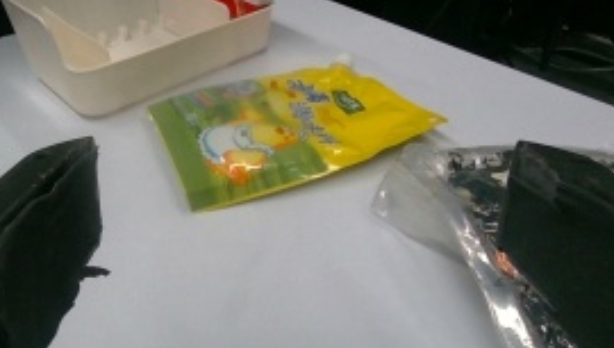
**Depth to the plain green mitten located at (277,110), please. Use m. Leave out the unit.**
Not found

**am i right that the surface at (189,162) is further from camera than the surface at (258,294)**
Yep

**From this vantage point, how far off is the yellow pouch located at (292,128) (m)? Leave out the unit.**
0.368

